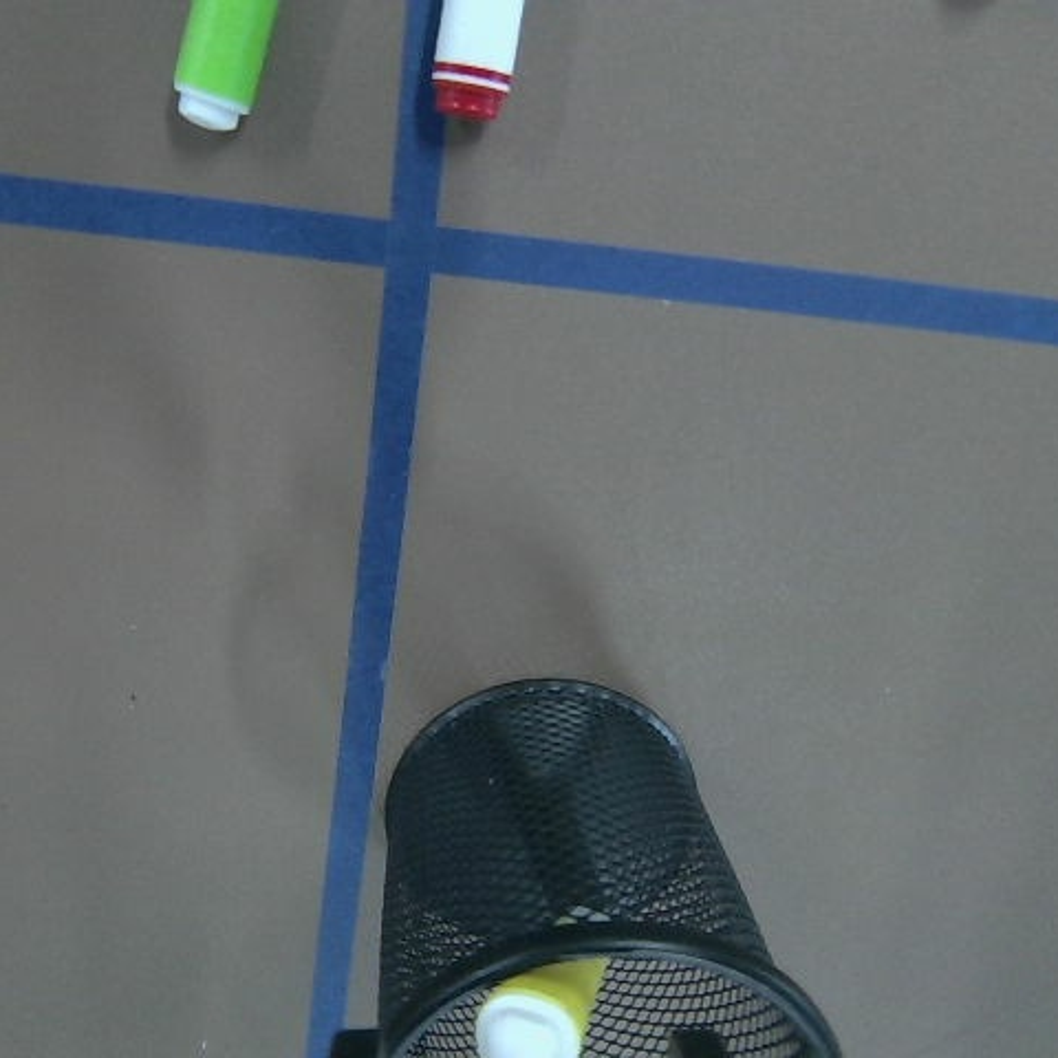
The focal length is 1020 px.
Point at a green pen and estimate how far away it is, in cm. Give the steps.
Position in the image: (225, 31)
Edges: (182, 50), (261, 69)
Span in pixels = sqrt((261 - 182)^2 + (69 - 50)^2) = 81 px
Real span: about 1.5 cm
Distance = focal length * real span / span in pixels = 1020 * 1.5 / 81 = 18.9 cm
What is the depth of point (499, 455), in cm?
23.7
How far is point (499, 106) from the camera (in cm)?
20.4
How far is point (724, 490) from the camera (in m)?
0.24
